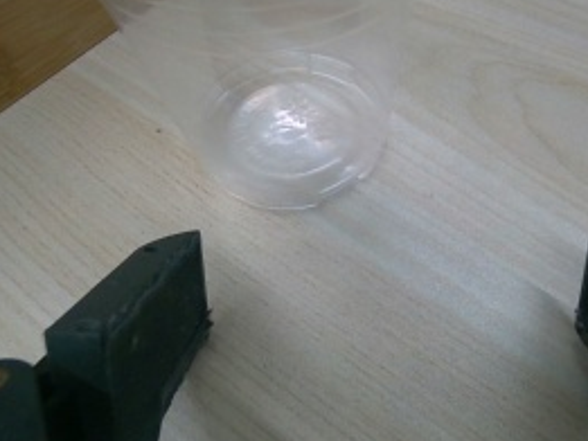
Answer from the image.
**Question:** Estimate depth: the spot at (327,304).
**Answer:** 105 mm

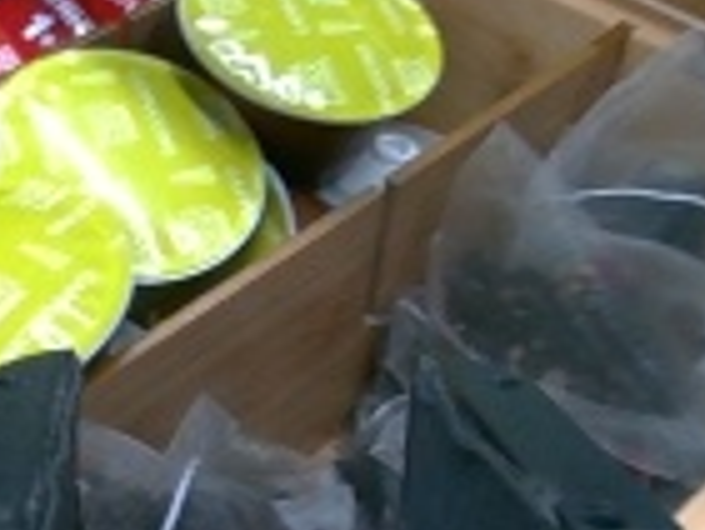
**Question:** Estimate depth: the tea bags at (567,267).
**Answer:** 180 mm

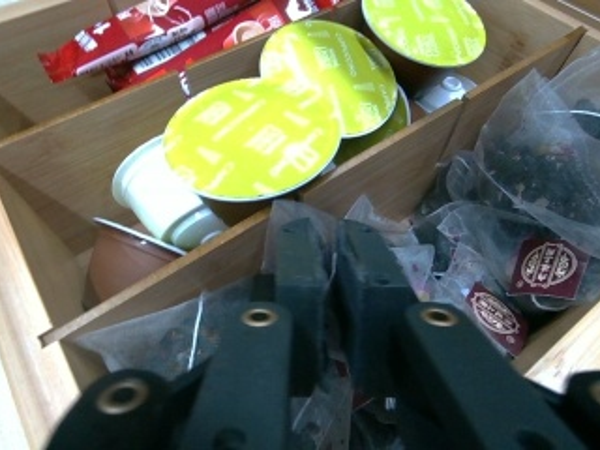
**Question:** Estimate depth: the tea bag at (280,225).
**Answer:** 109 mm

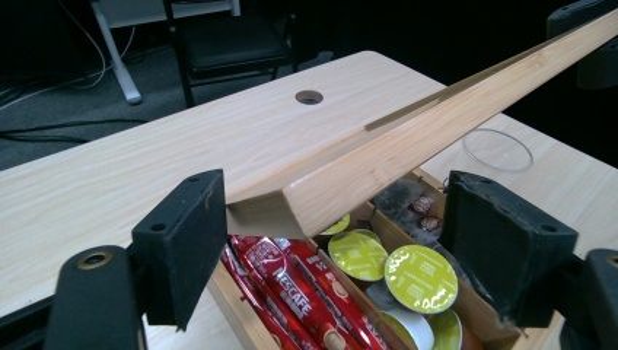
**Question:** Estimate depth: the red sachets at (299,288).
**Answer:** 225 mm

